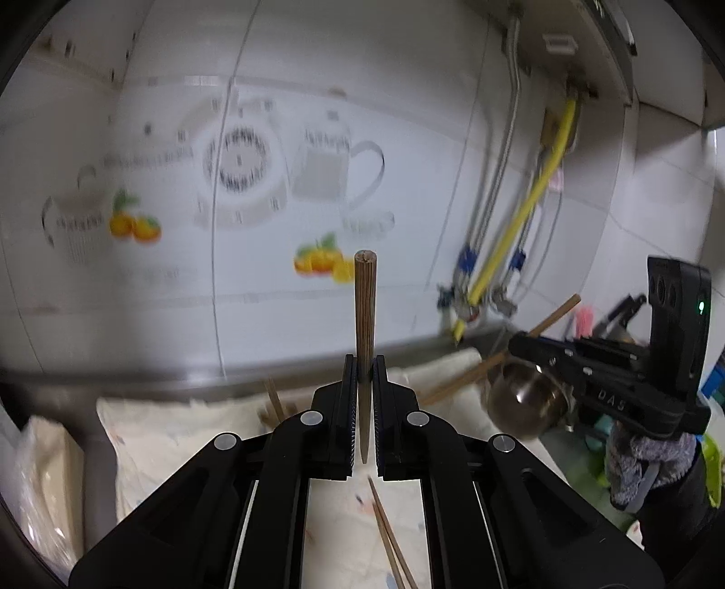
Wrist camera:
For the point at 381,110 and the point at 136,224, how much farther from the camera is the first? In metres, please. Round it. Leave out the unit. 0.07
the point at 144,172 vs the point at 344,282, which is further away point at 344,282
how far away is the point at 497,419 from the camera in this shot
In metres, please. Round it. Leave out the unit. 0.47
Compute the depth of the point at 365,103 in camera coordinates. In metres, please. Round it. Leave out the unit. 0.27
Find the depth of the point at 383,81. In metres, please. Round it. Leave out the unit. 0.26
